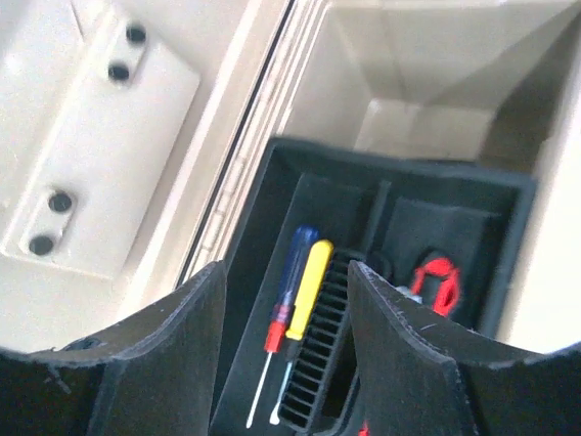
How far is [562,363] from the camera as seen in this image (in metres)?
0.037

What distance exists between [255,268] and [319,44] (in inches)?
8.62

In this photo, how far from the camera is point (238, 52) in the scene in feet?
1.137

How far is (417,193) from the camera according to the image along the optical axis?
308 mm

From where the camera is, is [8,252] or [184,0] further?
[184,0]

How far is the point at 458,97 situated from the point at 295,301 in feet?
0.920

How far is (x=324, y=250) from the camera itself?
1.085ft

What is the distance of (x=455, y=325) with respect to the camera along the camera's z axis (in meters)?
0.088

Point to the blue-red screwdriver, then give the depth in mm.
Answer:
(293, 275), 336 mm

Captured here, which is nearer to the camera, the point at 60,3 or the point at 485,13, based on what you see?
the point at 60,3

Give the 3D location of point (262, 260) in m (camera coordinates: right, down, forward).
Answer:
(-0.025, 0.037, 0.352)

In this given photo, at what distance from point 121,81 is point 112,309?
0.573 ft

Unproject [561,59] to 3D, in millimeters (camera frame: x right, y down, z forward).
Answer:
(214, -125, 315)

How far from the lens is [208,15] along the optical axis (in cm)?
32.1

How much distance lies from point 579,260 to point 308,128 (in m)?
0.250

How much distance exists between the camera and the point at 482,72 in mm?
377

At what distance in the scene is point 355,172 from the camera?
32.1 centimetres

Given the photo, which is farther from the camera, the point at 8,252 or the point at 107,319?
the point at 107,319

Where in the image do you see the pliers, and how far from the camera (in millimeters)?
[436,282], 280 millimeters
